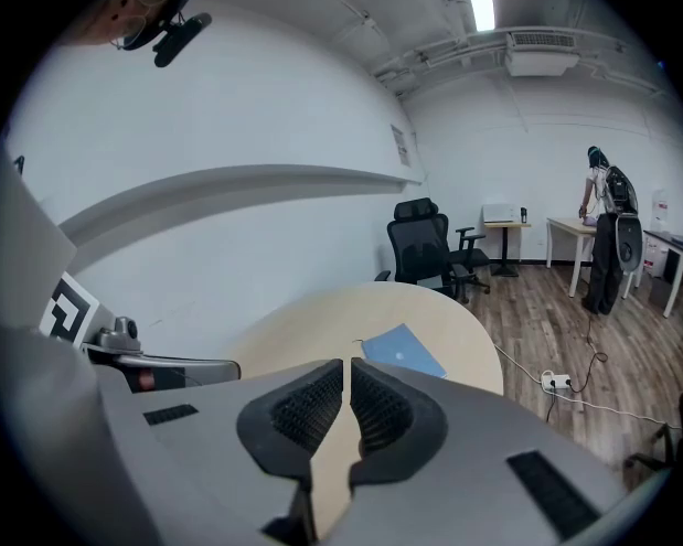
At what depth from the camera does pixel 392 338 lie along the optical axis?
48.0 centimetres

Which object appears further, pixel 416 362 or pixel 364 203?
pixel 364 203

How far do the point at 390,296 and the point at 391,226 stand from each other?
35.77 inches

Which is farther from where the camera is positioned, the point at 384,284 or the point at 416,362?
the point at 384,284

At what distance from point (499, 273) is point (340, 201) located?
242.2 centimetres

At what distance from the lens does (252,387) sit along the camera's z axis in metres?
0.064

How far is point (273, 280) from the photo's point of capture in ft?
2.990

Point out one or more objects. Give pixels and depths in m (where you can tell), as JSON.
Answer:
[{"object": "notebook", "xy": [404, 353], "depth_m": 0.413}, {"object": "black chair", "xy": [426, 249], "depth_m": 1.339}, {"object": "person", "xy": [605, 229]}]

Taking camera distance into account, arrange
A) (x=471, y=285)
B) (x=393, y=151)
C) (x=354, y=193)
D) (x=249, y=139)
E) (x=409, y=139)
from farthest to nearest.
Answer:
(x=409, y=139) → (x=471, y=285) → (x=393, y=151) → (x=354, y=193) → (x=249, y=139)

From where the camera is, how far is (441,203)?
2374mm

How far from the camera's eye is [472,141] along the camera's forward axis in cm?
169.1

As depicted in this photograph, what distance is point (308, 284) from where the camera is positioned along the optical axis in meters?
1.084

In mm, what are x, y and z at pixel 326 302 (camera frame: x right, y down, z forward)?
(-80, 154, 853)

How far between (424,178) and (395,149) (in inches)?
38.97

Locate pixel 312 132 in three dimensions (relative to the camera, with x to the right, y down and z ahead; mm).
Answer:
(-190, -894, 881)

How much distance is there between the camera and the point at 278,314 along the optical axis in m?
0.849

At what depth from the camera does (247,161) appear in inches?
24.83

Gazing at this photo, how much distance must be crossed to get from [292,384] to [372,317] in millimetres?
587
